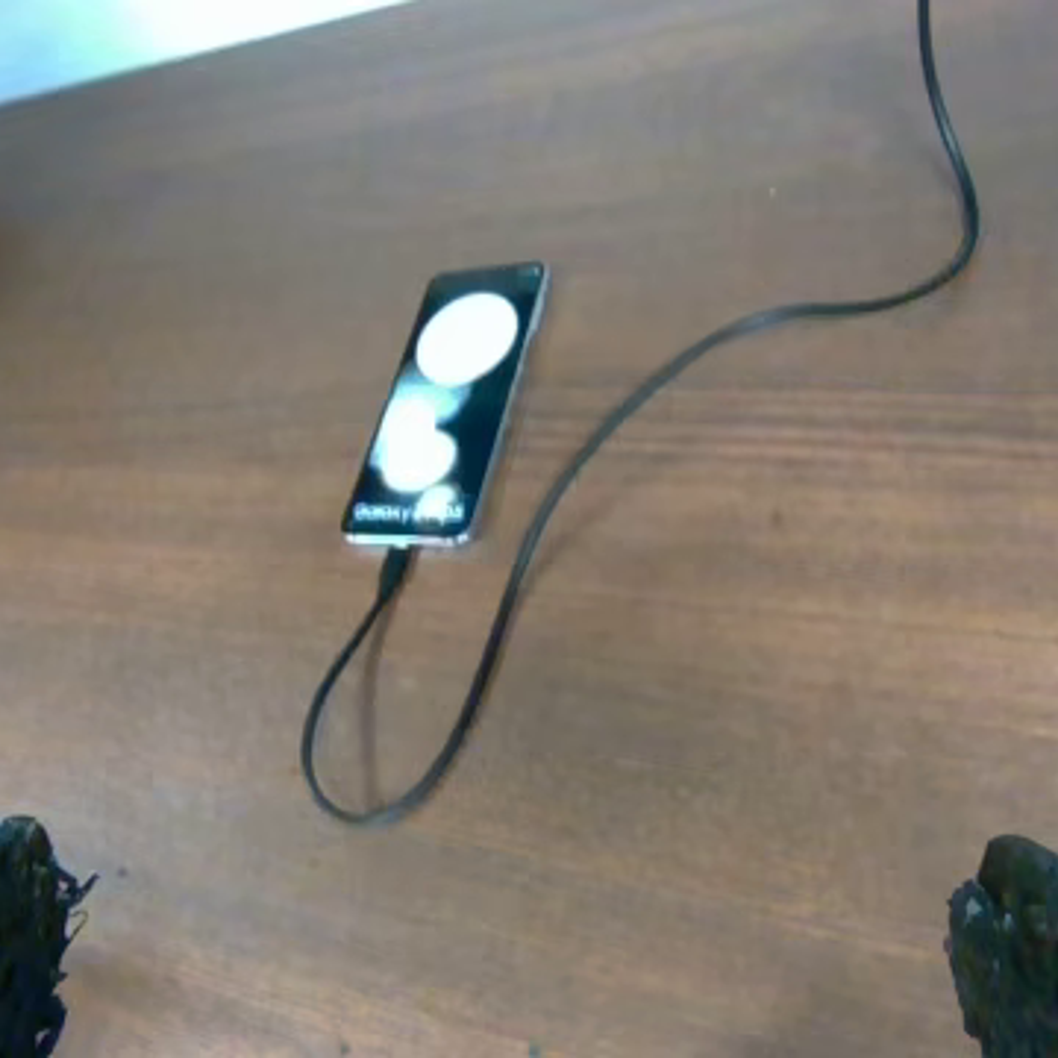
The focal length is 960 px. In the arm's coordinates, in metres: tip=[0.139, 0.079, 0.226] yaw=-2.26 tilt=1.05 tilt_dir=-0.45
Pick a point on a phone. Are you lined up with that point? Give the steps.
Phone: pixel (433, 451)
Spot straight below the gripper: (825, 1054)
Gap right in the image ≈ -0.142 m
Gap up in the image ≈ 0.257 m
Image right, in the arm's axes = (cos(yaw), sin(yaw)) = (cos(-2.26), sin(-2.26)) = (-0.636, -0.772)
Image up, in the arm's axes = (-sin(yaw), cos(yaw)) = (0.772, -0.636)
Move = gap right × image right + gap up × image up = -0.142 × (-0.636, -0.772) + 0.257 × (0.772, -0.636) = (0.289, -0.054) m
Target = tip + move = (0.139, 0.079) + (0.289, -0.054) = (0.428, 0.025) m
Length of the move = √(0.289² + (-0.054)²) = 0.294 m
Lined up (within 0.02 m)? 0.294 ≥ 0.02, so no
